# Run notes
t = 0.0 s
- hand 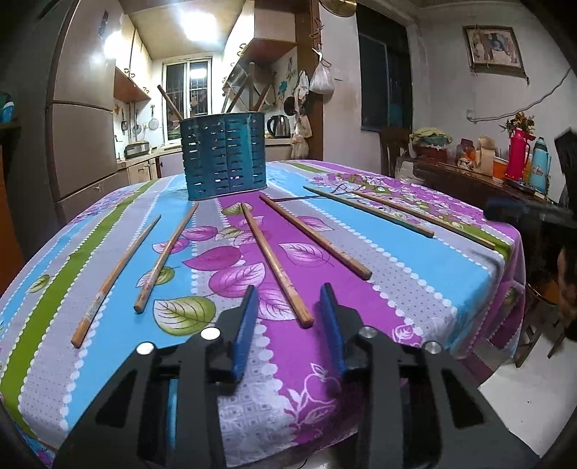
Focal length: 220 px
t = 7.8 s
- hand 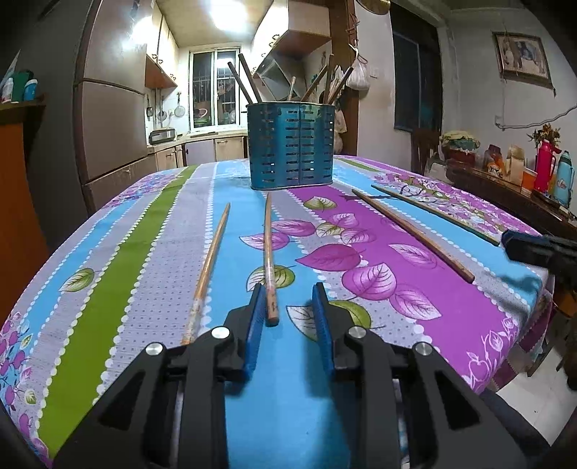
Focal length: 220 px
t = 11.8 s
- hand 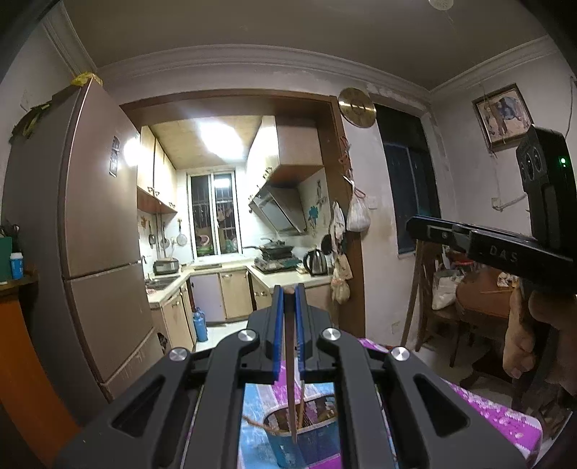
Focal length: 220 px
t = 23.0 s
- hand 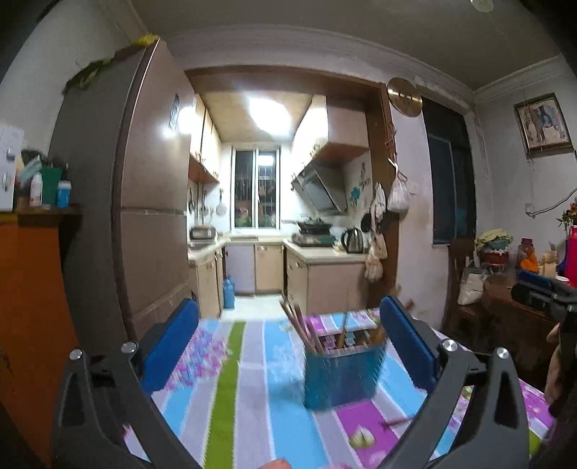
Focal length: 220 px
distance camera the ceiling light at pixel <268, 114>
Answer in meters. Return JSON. {"value_m": 2.3}
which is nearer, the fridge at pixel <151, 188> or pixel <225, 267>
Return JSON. {"value": "fridge at pixel <151, 188>"}
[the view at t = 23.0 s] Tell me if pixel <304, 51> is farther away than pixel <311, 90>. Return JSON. {"value": false}
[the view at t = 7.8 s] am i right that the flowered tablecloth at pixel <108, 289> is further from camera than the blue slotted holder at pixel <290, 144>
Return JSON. {"value": false}
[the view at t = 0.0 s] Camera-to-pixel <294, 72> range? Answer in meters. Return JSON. {"value_m": 1.5}
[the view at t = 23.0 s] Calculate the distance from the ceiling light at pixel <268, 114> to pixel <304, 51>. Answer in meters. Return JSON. {"value_m": 1.2}
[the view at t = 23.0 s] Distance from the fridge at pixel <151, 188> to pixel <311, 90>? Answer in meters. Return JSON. {"value_m": 1.4}
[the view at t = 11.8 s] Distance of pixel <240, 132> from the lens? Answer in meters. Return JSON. {"value_m": 2.3}
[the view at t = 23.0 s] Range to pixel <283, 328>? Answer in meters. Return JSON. {"value_m": 0.7}
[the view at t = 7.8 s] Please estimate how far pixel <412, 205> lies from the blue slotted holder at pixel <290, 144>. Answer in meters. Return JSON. {"value_m": 0.2}
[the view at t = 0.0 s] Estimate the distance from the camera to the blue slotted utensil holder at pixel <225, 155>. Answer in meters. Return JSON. {"value_m": 0.3}
